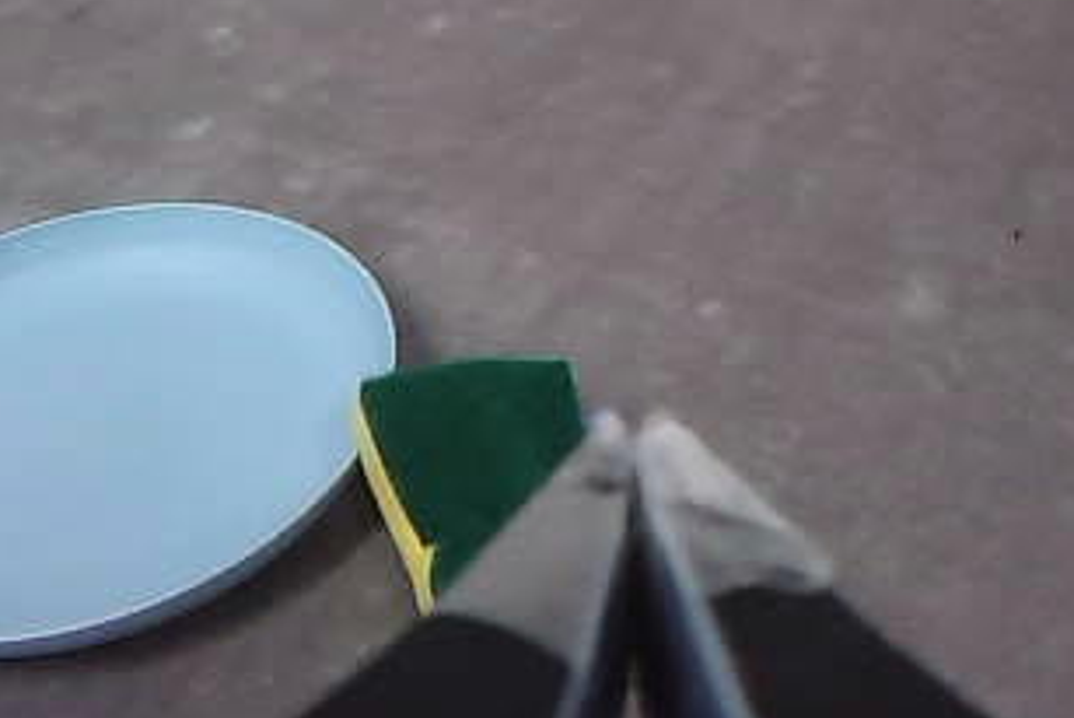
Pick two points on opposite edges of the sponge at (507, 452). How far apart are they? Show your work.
Real size ≈ 6.4 cm
Endpoints: (380, 503), (581, 423)
Apparent size = sqrt((581 - 380)^2 + (503 - 423)^2) = 216 px
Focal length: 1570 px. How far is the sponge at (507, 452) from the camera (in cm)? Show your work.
Depth = focal length * real size / apparent size = 1570 * 6.4 / 216 = 46.5 cm
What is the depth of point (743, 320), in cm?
55.6
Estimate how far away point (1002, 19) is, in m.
0.71
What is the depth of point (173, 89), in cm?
69.3
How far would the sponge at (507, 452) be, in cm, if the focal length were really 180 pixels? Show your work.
Depth = focal length * real size / apparent size = 180 * 6.4 / 216 = 5.3 cm
